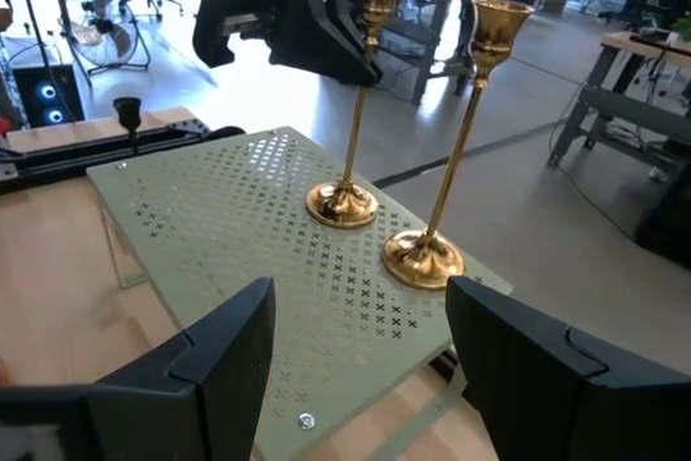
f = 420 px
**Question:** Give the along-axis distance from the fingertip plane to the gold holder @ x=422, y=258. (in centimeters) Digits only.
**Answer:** 20.2

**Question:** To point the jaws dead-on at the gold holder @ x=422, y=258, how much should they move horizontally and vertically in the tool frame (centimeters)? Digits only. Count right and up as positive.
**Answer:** (6.1, -8.1)

